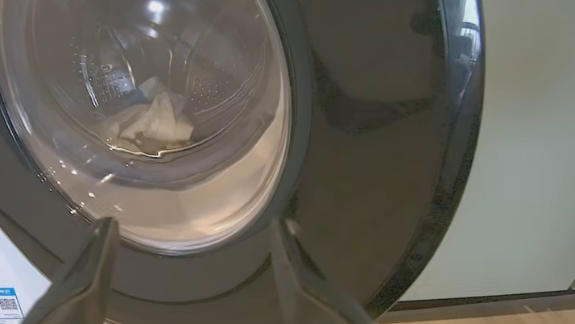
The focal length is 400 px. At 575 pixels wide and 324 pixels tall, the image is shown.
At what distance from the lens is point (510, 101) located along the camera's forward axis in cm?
53.1

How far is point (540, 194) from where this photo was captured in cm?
63.6

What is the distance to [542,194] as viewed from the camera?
2.089ft

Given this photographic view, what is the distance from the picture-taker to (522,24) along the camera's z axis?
0.481 m

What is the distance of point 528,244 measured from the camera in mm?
692

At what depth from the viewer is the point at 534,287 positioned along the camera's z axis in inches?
30.15

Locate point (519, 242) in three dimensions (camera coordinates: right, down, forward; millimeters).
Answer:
(350, 125, 684)

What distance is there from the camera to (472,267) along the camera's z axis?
69.4cm

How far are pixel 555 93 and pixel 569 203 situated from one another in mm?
206

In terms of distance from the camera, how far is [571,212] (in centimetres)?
67.4

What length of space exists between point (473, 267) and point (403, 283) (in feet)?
1.686

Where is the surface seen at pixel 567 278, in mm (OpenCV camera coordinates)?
(476, 202, 773)

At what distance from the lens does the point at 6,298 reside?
518 mm

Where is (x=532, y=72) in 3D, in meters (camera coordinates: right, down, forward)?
(0.277, -0.103, 0.517)
